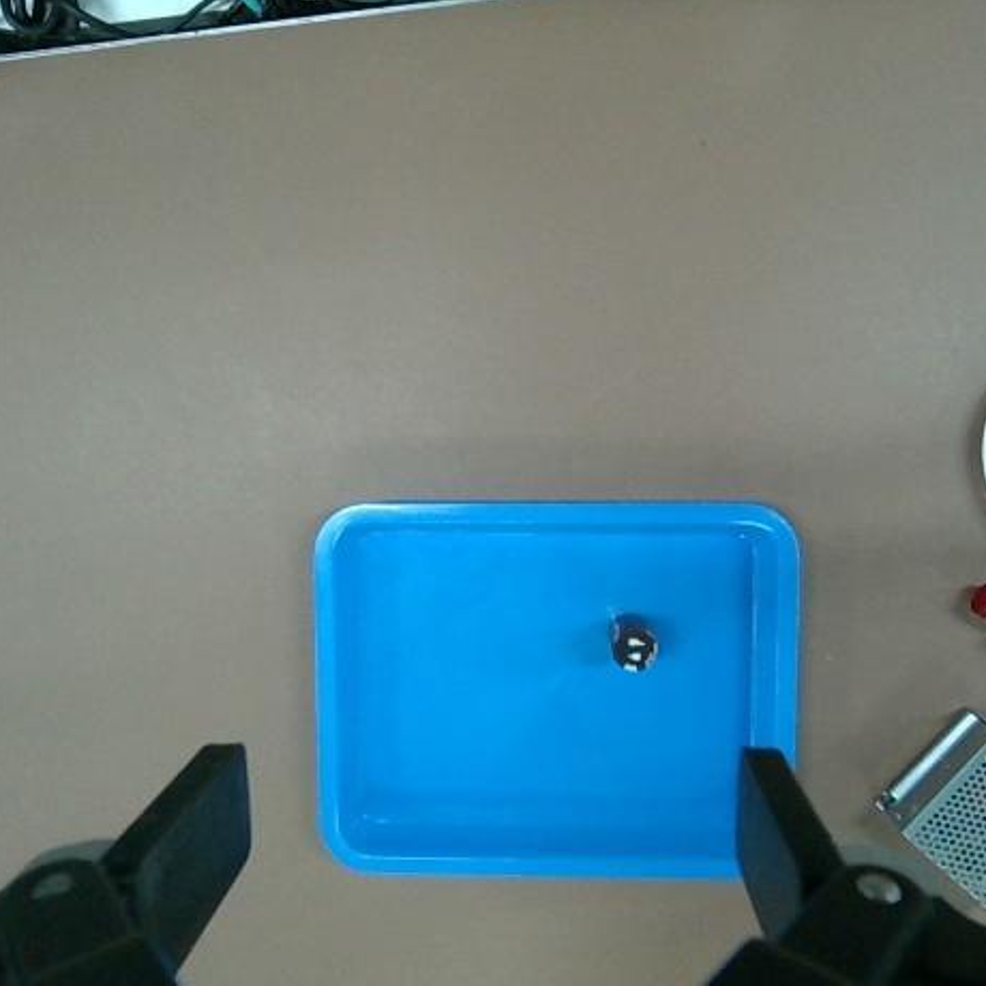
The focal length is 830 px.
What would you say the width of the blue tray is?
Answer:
The blue tray: about 333 millimeters.
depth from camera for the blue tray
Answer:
Around 605 millimeters.
